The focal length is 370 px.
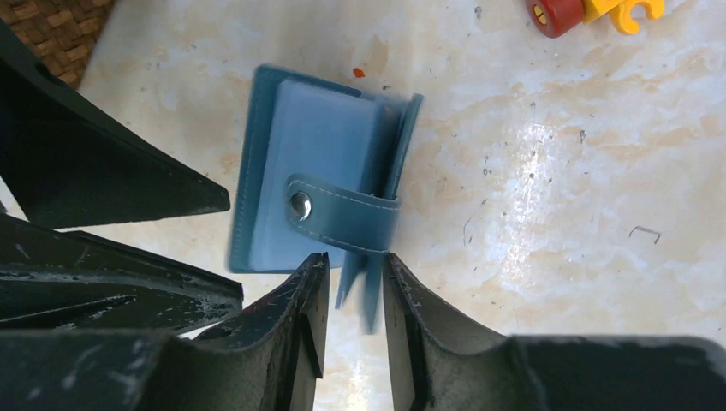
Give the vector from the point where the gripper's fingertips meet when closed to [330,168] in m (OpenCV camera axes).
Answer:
(-0.013, -0.041, 0.043)

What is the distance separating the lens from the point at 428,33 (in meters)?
0.197

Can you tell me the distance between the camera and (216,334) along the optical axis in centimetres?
7.1

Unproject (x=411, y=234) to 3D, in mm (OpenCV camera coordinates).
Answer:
(29, 16, 226)

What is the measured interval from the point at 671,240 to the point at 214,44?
28.2cm

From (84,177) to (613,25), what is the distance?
231 mm

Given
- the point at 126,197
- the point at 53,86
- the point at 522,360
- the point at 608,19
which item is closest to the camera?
the point at 522,360

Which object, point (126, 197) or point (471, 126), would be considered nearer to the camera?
point (126, 197)

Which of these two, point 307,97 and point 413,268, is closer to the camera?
point 307,97

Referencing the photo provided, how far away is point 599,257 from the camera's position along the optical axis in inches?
8.16

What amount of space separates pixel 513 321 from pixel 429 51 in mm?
166

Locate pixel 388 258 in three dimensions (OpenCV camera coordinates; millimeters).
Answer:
(9, 18, 132)

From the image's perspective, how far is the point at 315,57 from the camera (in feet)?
0.693

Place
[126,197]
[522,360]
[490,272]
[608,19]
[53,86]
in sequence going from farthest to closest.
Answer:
1. [490,272]
2. [608,19]
3. [126,197]
4. [53,86]
5. [522,360]

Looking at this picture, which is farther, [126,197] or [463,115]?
[463,115]

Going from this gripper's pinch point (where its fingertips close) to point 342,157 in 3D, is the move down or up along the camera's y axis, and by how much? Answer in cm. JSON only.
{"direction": "up", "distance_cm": 4.7}

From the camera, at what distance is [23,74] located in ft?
0.372

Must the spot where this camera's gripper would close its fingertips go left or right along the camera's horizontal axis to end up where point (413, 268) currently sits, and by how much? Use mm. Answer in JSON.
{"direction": "right", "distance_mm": 35}

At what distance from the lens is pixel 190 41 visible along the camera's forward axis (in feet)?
0.731

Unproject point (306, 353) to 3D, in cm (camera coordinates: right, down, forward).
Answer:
(-1.3, 3.4, 8.5)

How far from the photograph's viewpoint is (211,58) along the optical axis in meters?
0.223

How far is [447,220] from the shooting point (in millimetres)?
219

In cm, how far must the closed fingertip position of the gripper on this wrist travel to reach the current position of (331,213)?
2.6

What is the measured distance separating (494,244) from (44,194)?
215mm

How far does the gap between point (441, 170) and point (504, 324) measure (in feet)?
0.342

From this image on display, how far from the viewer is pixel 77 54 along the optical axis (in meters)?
0.226

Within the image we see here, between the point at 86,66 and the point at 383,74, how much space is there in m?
0.193
